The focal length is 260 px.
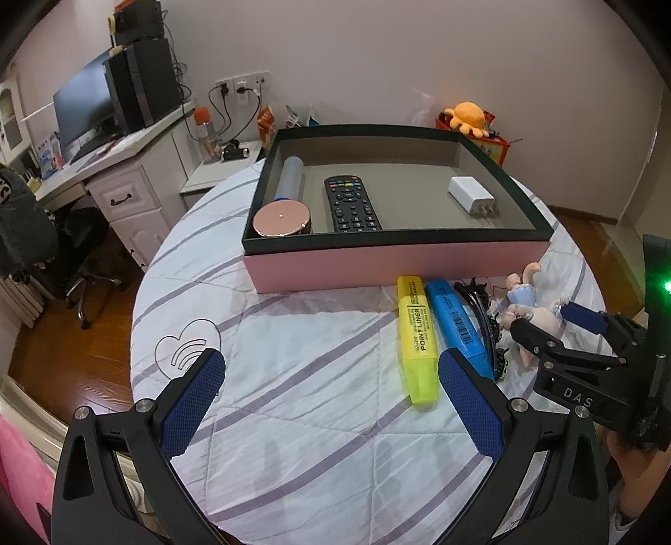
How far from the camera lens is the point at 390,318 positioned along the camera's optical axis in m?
0.19

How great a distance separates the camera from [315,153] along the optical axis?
33.5 cm

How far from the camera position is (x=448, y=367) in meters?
0.10

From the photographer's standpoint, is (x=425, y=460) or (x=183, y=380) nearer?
(x=183, y=380)

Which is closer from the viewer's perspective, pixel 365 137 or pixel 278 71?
pixel 365 137

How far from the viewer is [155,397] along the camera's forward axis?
15.0cm

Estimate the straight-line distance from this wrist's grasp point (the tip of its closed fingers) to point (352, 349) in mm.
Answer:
53

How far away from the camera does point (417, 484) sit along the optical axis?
0.11 metres

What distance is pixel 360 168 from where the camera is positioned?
0.33m

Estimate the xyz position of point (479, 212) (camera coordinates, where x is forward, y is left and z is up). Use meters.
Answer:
(0.266, -0.180, 0.075)

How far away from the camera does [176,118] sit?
75.3 cm

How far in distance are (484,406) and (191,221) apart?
323 mm

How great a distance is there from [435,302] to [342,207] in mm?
129

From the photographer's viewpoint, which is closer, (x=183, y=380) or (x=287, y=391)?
(x=183, y=380)

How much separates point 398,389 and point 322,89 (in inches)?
45.75

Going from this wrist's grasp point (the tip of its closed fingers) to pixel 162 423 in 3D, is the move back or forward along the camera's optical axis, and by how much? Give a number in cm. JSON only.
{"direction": "back", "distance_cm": 7.4}

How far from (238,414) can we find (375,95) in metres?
1.21

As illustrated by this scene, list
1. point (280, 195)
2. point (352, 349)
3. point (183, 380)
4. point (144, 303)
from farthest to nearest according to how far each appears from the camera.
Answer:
point (280, 195), point (144, 303), point (352, 349), point (183, 380)

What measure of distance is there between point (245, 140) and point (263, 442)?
124.1cm

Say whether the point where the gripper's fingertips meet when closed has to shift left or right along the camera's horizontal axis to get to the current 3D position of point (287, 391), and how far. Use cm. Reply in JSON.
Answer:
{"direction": "left", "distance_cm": 2.7}

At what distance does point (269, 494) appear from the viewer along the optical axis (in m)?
0.11

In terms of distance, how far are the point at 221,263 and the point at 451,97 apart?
1.26 meters

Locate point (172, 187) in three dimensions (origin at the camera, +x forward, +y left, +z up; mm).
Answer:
(810, 592, 336)

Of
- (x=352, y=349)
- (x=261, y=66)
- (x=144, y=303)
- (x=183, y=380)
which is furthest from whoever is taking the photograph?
(x=261, y=66)

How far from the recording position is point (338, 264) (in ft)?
0.63

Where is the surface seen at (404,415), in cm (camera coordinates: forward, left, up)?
(14.6, -4.9, -9.1)

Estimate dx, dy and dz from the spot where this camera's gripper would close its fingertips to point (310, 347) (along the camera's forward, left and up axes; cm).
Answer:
(4.8, 1.3, -1.7)
